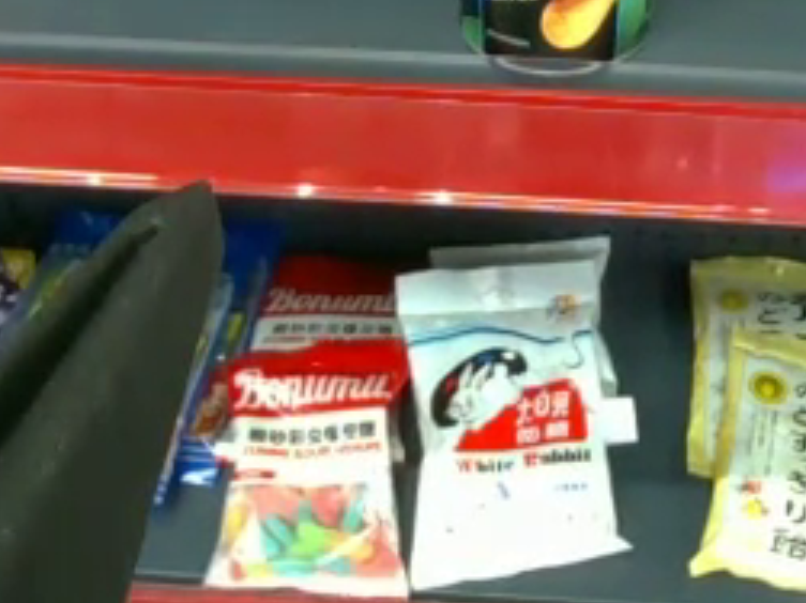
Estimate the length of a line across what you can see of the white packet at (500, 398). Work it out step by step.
Actual span ≈ 21.0 cm
Opposite edges: (486, 271), (520, 571)
Apparent span = √((520 − 486)² + (571 − 271)²) = 302 px
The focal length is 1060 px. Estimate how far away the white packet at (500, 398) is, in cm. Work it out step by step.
Distance from the camera = focal length × actual span / apparent span = 1060 × 21.0 / 302 = 73.7 cm
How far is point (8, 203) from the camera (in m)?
0.844
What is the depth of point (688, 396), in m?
0.771
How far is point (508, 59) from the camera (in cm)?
34.8
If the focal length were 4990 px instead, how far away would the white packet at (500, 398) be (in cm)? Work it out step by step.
Distance from the camera = focal length × actual span / apparent span = 4990 × 21.0 / 302 = 347.0 cm
